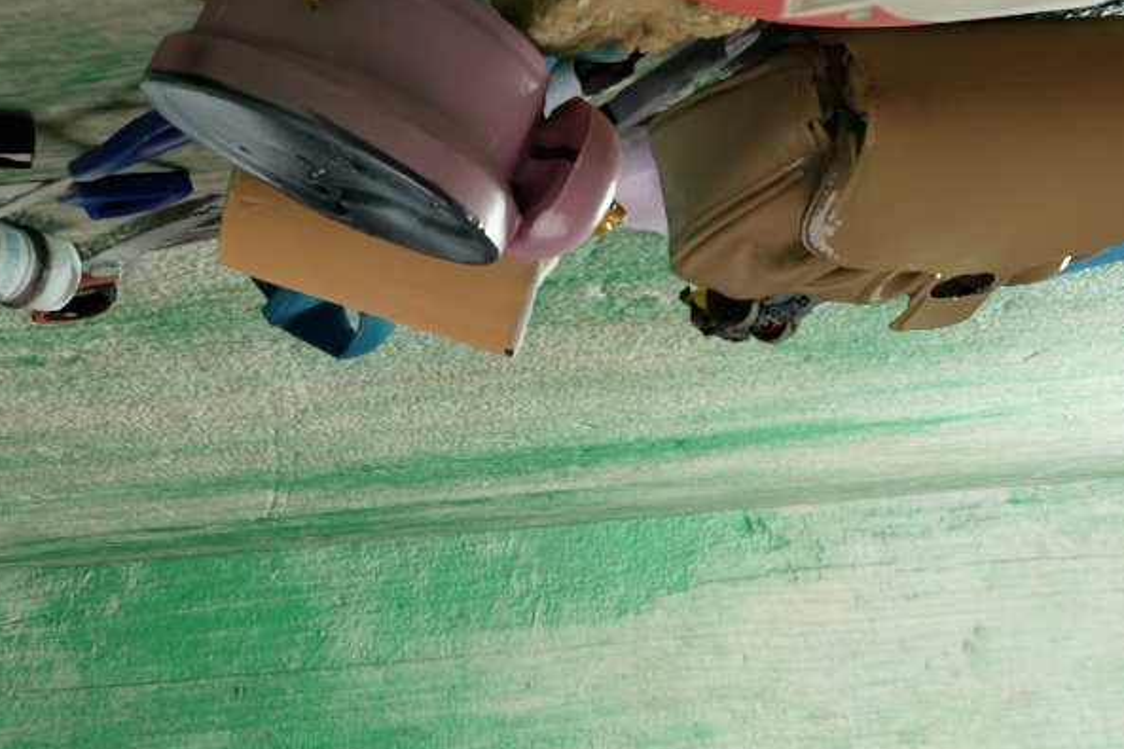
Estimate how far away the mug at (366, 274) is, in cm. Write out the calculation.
Opposite edges: (221, 220), (531, 309)
Real span ~ 12.6 cm
Span in the image = sqrt((531 - 221)**2 + (309 - 220)**2) = 323 px
Focal length ~ 1740 px
Depth = focal length * real span / span in the image = 1740 * 12.6 / 323 = 67.9 cm
